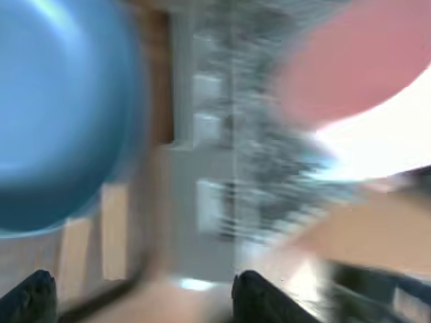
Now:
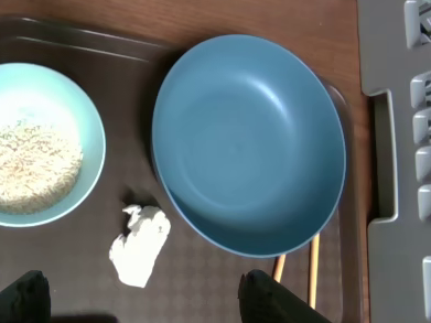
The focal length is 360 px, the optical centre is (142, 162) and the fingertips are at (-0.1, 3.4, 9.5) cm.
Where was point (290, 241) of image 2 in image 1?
[78, 201]
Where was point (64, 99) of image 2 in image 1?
out of view
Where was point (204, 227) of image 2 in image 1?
out of view
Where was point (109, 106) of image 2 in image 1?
out of view
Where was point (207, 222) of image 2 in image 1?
out of view
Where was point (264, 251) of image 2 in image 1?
[39, 224]
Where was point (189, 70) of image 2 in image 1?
out of view
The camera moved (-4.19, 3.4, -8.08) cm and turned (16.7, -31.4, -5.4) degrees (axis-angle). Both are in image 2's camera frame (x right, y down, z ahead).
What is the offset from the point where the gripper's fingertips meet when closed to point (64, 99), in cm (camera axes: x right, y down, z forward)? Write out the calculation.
Same point in image 1: out of view, so can't triangulate
Estimated depth ≈ 28.9 cm
Right of the camera = (x - centre x) * depth / focal length = (64 - 142) * 28.9 / 360 = -6.3 cm
Down from the camera = (y - centre y) * depth / focal length = (99 - 162) * 28.9 / 360 = -5.1 cm
From the fingertips = (right, down, depth) - fingertips = (-6.3, -5.1, 28.9) - (-0.1, 3.4, 9.5) = (-6.2, -8.5, 19.4) cm
Would the fingertips close on that exact spot? no
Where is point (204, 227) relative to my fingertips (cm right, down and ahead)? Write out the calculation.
Same point in image 1: out of view, so can't triangulate
Estimated depth ≈ 31.6 cm
Right of the camera = (x - centre x) * depth / focal length = (204 - 142) * 31.6 / 360 = 5.4 cm
Down from the camera = (y - centre y) * depth / focal length = (227 - 162) * 31.6 / 360 = 5.7 cm
From the fingertips = (right, down, depth) - fingertips = (5.4, 5.7, 31.6) - (-0.1, 3.4, 9.5) = (5.5, 2.3, 22.1) cm
Would the fingertips close on that exact spot? no
